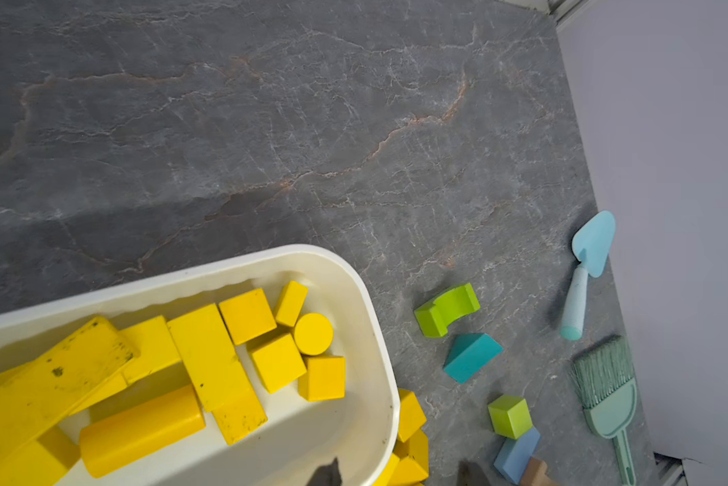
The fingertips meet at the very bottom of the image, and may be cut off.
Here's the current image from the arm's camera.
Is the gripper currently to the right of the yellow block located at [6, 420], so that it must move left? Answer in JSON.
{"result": true}
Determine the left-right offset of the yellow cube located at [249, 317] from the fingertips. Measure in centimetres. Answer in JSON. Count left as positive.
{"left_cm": 9.9}
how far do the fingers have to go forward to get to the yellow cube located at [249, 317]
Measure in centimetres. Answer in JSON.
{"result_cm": 14.4}
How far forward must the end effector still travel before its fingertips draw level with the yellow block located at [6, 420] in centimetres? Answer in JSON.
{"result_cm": 6.1}
